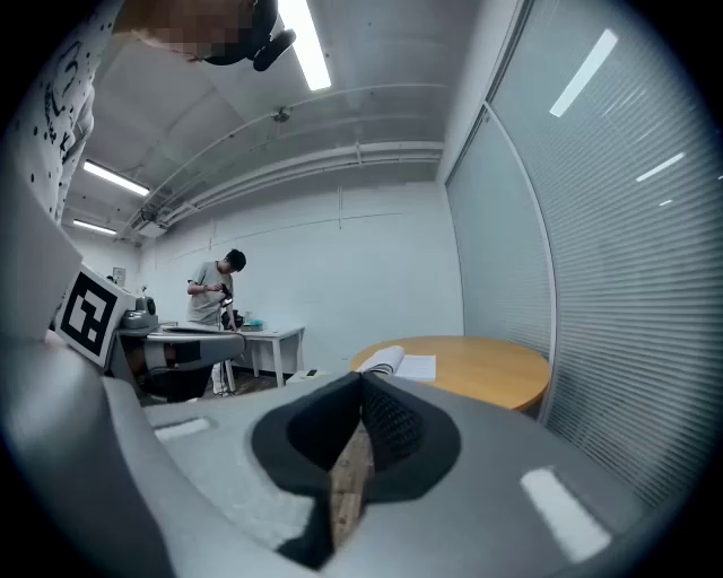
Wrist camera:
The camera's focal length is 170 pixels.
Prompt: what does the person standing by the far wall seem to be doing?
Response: looking down at something in their hands

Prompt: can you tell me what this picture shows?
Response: a fisheye view from a gripper in a white-walled room, with a wooden table holding a book, a person standing by a white desk at the back, and a glass partition with blinds on the right.

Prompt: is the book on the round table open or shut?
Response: it's lying open.

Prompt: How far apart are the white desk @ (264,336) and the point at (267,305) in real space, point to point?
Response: 0.77 m

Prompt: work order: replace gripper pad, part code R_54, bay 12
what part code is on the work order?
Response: R_54

